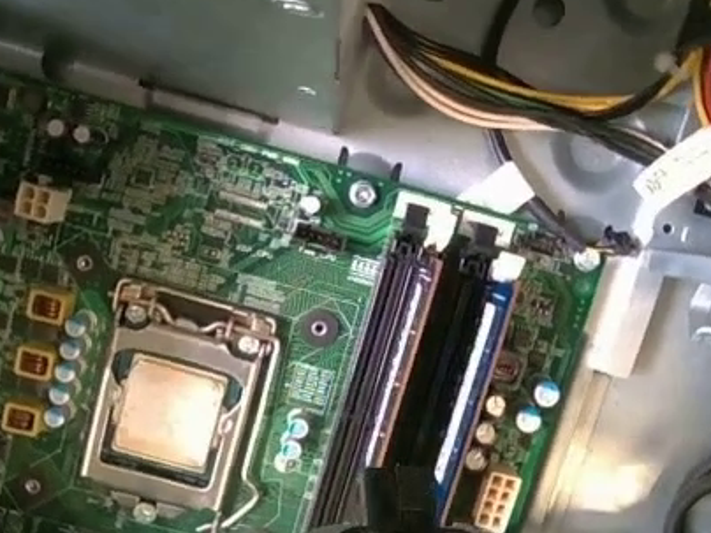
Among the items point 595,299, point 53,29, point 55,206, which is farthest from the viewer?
point 595,299

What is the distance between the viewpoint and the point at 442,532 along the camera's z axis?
0.127m

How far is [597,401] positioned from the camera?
23.9 centimetres

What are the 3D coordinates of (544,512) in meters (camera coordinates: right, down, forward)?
(0.065, 0.085, 0.237)

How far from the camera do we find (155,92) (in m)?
0.213

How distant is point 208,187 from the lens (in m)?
0.212

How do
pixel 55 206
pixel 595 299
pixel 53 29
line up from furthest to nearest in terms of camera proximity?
pixel 595 299 > pixel 55 206 > pixel 53 29

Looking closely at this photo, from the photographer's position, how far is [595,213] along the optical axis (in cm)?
22.7

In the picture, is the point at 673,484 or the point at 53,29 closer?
the point at 53,29

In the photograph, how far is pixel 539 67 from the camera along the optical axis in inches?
8.71

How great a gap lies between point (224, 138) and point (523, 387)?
0.120 m

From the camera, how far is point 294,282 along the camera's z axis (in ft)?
0.705

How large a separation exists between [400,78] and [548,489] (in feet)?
0.476

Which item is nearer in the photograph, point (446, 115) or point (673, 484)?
point (446, 115)

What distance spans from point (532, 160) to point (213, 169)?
3.93 inches

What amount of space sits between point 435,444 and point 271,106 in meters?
0.107

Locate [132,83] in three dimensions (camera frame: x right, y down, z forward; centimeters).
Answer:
(-6.8, -5.6, 21.3)

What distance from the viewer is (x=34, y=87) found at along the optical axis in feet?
0.680

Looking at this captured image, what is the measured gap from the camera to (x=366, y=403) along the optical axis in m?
0.214

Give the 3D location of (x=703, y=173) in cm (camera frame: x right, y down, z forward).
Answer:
(9.4, -2.5, 19.1)

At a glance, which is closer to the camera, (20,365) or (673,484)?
(20,365)

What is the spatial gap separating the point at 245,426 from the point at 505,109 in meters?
0.125

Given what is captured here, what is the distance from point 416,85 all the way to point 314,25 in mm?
115
